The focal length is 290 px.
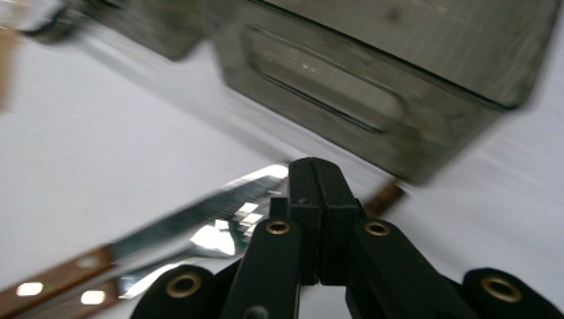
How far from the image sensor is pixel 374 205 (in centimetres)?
16.1

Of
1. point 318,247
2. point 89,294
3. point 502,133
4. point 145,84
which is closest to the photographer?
point 318,247

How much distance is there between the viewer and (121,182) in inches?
6.76

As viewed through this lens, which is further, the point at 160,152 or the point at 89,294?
the point at 160,152

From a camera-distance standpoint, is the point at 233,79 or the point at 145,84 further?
the point at 145,84

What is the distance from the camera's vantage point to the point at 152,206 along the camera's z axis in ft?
0.538

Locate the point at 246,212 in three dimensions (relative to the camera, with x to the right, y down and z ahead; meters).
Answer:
(-0.019, 0.029, 0.157)

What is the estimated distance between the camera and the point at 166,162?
17.7 centimetres

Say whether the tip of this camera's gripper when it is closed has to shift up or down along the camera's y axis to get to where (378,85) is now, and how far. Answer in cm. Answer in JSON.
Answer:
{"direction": "up", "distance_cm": 3.7}

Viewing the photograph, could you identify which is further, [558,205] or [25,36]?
[25,36]

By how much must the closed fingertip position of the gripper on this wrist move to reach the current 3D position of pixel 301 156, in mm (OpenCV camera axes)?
(3, -9, 64)

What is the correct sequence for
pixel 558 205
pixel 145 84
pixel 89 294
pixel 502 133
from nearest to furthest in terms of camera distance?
pixel 89 294 < pixel 558 205 < pixel 502 133 < pixel 145 84

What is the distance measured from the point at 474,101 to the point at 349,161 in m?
0.081

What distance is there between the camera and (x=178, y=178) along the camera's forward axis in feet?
0.562

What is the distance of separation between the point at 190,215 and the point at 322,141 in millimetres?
89

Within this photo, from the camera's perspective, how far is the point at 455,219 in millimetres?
156

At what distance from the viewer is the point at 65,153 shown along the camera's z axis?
183 mm

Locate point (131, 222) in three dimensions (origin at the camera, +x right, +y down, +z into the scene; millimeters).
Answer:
(-84, 35, 160)

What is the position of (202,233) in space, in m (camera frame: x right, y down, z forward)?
(-0.042, 0.039, 0.153)

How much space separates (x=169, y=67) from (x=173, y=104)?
0.117ft

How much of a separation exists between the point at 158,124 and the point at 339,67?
4.92 inches

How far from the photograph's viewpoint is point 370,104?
18.9 centimetres

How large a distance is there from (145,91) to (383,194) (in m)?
0.173

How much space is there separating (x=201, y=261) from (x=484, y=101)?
0.140 m

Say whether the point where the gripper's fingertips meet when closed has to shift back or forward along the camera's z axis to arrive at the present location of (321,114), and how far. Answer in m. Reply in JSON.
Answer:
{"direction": "forward", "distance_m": 0.048}

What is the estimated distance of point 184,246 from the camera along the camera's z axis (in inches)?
5.92

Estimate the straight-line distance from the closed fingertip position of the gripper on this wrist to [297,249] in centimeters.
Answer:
5.3
